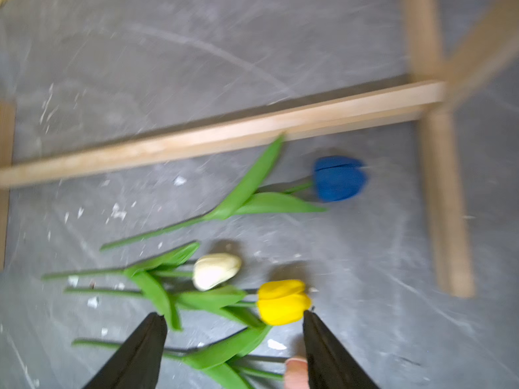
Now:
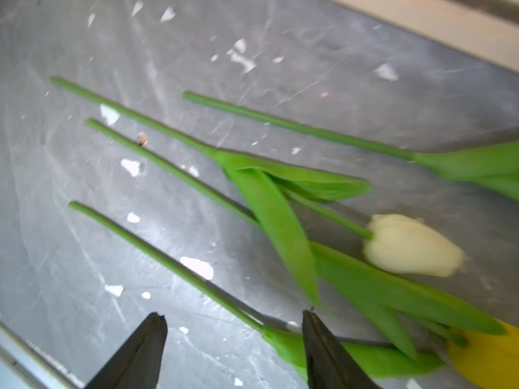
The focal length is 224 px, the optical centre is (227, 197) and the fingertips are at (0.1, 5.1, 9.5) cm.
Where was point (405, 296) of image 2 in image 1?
[216, 299]
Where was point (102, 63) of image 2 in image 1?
[61, 254]
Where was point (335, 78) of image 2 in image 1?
[160, 197]
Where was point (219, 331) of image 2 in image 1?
[169, 373]
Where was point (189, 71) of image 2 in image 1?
[99, 234]
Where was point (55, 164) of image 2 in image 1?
[59, 324]
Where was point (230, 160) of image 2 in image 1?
[129, 271]
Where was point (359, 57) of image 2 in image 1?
[165, 181]
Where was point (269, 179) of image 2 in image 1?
[147, 272]
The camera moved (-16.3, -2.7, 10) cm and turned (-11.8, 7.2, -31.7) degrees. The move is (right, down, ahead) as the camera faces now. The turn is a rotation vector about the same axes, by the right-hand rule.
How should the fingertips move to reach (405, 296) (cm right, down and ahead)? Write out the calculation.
Same point in image 1: (216, 299)
Lens distortion: small
With the camera's turn undone = (216, 299) rotated by (11.8, -7.2, 31.7) degrees = (152, 224)
Disparity in x = 152 - 405 = -253 px
Pixels from centre = 152 - 227 = -75 px
Depth = (focal length * move right - pixels from centre * move ahead) / disparity = (224 * (-16.3) - (-75) * 10) / (-253) = (-3651.2 - (-750)) / (-253) = -2901.2 / (-253) = 11.5 cm
Right of the camera ~ 9.2 cm
Down from the camera ~ 4.8 cm
Offset = (right, down, depth) - fingertips = (9.2, 4.8, 11.5) - (0.1, 5.1, 9.5) = (9.1, -0.3, 2.0) cm
Between the fingers? no
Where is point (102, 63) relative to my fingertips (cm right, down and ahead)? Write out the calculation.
Same point in image 1: (61, 254)
Lens distortion: small
With the camera's turn undone = (61, 254) rotated by (11.8, -7.2, 31.7) degrees = (18, 98)
Disparity in x = 18 - 102 = -84 px
Pixels from centre = 18 - 227 = -209 px
Depth = (focal length * move right - pixels from centre * move ahead) / disparity = (224 * (-16.3) - (-209) * 10) / (-84) = (-3651.2 - (-2090)) / (-84) = -1561.2 / (-84) = 18.6 cm
Right of the camera ~ -10.4 cm
Down from the camera ~ -10.5 cm
Offset = (right, down, depth) - fingertips = (-10.4, -10.5, 18.6) - (0.1, 5.1, 9.5) = (-10.5, -15.6, 9.1) cm
Between the fingers? no
